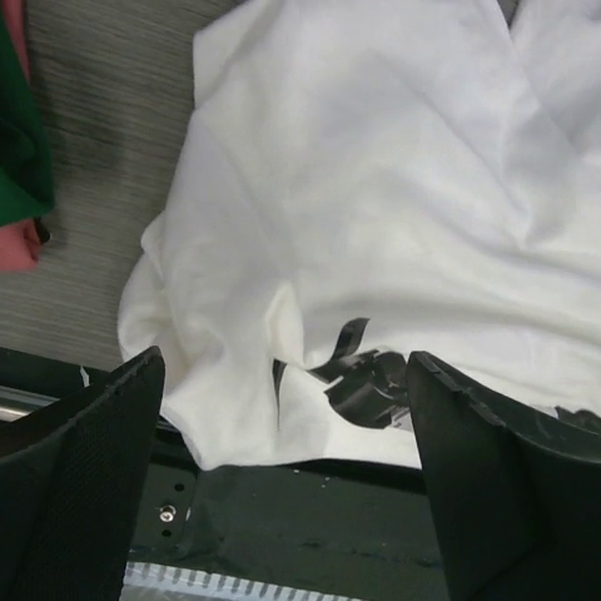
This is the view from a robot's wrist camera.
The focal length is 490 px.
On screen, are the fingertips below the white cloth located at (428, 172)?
Yep.

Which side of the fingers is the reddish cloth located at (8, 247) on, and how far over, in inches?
Close to 5.3 inches left.

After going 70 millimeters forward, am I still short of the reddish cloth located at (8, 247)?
Yep

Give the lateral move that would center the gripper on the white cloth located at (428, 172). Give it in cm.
From here, 6.9 centimeters right.

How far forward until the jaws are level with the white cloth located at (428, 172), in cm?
It's 12.5 centimeters.

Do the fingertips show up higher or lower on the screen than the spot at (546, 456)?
In the shot, the fingertips appear higher than the spot at (546, 456).

